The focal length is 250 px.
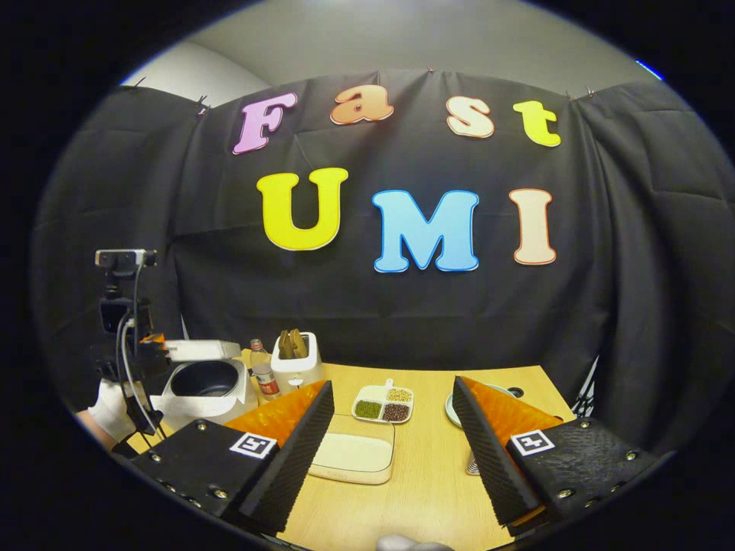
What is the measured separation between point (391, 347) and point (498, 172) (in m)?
0.805

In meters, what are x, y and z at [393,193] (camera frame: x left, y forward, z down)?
(-0.081, 0.764, -0.303)

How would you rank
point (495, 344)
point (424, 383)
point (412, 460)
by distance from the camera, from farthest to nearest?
point (495, 344) > point (424, 383) > point (412, 460)

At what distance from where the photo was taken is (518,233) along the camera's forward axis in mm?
717

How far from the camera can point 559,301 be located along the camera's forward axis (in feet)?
2.327

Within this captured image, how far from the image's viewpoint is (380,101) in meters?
0.717

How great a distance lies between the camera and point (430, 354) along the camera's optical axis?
83.4cm

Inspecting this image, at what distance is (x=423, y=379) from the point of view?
0.691 meters

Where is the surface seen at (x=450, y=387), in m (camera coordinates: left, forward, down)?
(-0.240, 0.634, 0.380)

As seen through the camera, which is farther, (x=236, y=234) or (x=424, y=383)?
(x=236, y=234)

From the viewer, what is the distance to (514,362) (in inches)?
30.57

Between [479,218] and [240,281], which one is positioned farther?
[240,281]

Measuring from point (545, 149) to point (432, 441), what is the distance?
1157 mm

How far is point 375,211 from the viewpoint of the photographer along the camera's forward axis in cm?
78.4

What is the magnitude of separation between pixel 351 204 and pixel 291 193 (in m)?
0.224

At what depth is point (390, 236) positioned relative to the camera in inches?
31.09

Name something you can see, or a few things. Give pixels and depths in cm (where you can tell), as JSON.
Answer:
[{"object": "cooker", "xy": [203, 383], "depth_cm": 51.8}, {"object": "holder", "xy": [298, 366], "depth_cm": 54.2}, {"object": "worktop", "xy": [429, 490]}]

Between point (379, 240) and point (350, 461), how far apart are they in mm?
716
